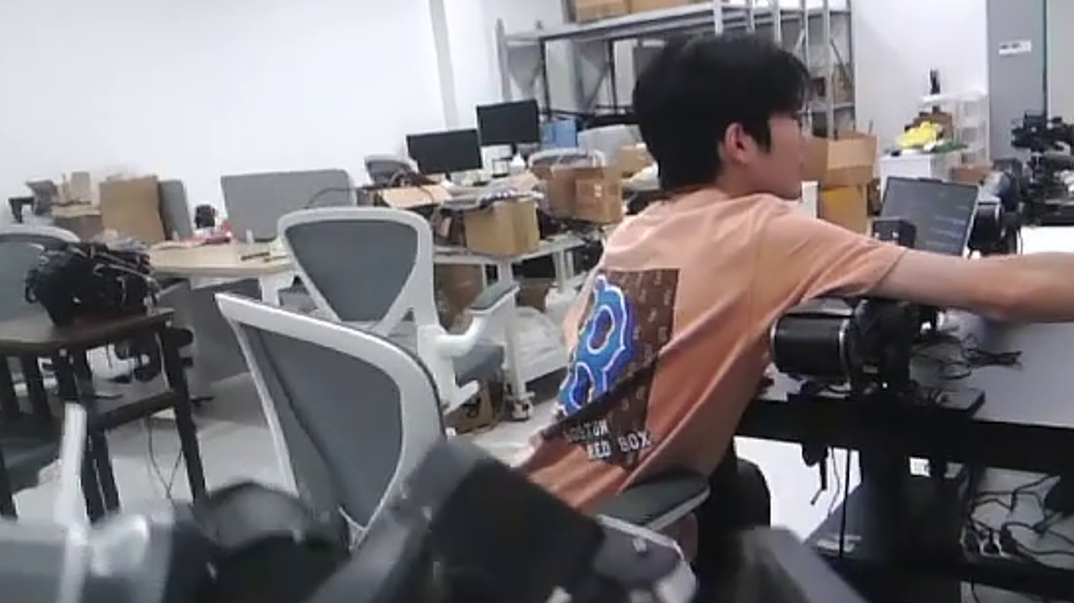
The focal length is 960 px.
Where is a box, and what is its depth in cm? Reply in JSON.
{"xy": [503, 229], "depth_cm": 346.4}
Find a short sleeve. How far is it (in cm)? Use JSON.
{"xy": [810, 259], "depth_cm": 120.7}
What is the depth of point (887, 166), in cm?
641.9
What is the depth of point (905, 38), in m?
6.24
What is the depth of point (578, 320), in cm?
144.0
